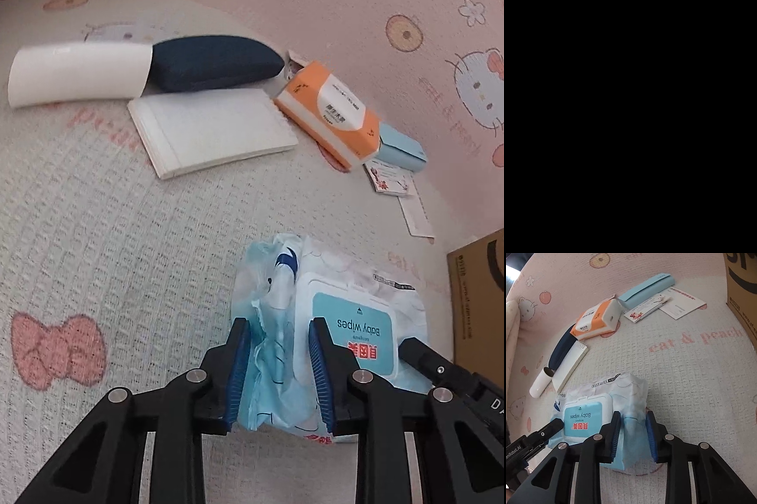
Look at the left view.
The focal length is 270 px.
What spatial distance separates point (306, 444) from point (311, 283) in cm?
10.8

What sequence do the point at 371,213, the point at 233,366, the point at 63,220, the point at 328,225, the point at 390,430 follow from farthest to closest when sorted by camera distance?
the point at 371,213
the point at 328,225
the point at 63,220
the point at 233,366
the point at 390,430

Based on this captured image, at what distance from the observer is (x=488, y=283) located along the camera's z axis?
266mm

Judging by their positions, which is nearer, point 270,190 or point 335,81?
point 270,190

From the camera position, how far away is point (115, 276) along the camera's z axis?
12.3 cm

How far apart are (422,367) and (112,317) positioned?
0.630ft

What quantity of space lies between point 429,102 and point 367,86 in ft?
0.390

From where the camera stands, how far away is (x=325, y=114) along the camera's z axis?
0.219 m

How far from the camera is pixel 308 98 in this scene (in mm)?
212

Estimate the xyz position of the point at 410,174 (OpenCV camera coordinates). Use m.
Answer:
(0.255, -0.131, 0.367)

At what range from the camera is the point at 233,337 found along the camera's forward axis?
0.101m

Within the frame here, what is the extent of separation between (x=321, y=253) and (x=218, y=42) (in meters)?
0.207

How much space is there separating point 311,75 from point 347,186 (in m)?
0.120

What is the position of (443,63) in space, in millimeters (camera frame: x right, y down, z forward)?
(298, -317, 269)

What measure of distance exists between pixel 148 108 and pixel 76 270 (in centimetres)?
11.7

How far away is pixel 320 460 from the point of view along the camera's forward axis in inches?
5.41

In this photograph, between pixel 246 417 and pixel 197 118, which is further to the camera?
pixel 197 118

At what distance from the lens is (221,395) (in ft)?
0.239

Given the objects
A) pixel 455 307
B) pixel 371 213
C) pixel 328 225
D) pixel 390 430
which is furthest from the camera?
pixel 455 307

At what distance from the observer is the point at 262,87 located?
0.243 meters

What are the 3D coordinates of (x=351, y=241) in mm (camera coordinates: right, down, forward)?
(89, -9, 228)

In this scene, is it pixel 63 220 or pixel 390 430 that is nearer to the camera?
pixel 390 430

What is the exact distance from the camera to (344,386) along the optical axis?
0.241ft
